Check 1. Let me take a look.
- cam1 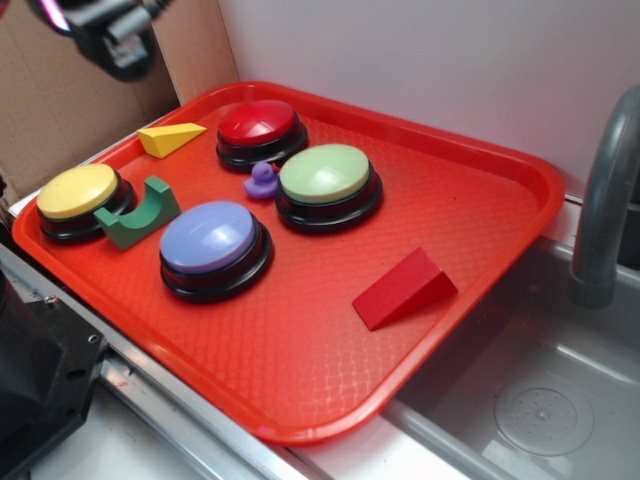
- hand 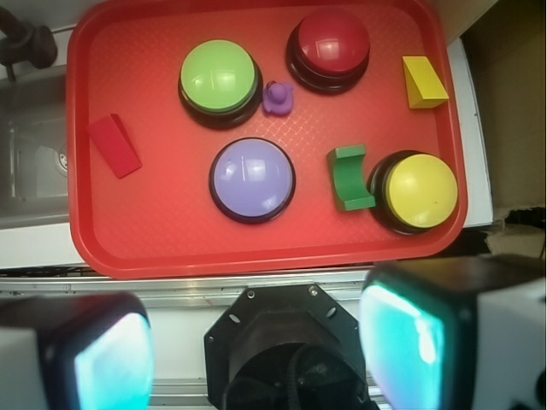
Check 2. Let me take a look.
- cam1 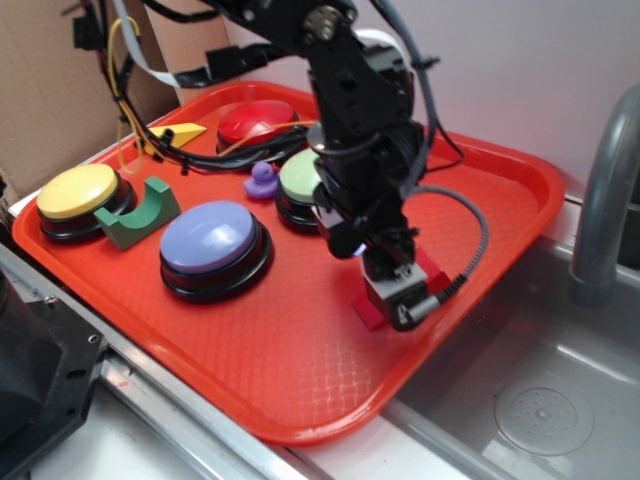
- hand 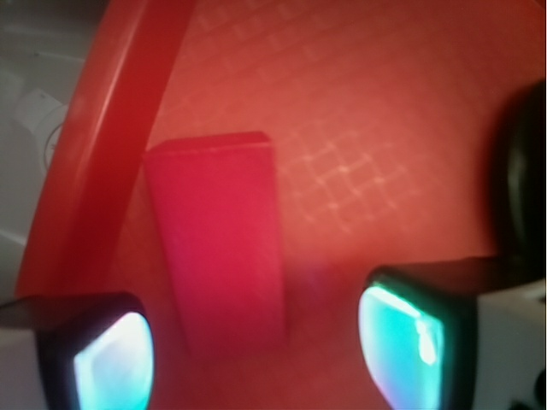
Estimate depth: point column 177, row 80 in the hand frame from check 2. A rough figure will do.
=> ~10 cm
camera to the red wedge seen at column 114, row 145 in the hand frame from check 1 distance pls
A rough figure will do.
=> ~30 cm
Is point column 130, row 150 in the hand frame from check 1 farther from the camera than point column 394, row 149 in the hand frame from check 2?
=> Yes
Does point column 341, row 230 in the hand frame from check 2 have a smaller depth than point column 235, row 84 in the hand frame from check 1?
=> Yes
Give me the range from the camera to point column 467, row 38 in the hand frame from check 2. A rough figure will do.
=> ~10 cm
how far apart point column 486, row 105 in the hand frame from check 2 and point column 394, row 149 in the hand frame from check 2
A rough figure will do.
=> ~4 cm
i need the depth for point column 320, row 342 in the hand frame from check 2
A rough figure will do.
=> ~10 cm
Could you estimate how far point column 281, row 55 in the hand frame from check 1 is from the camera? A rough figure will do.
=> ~31 cm
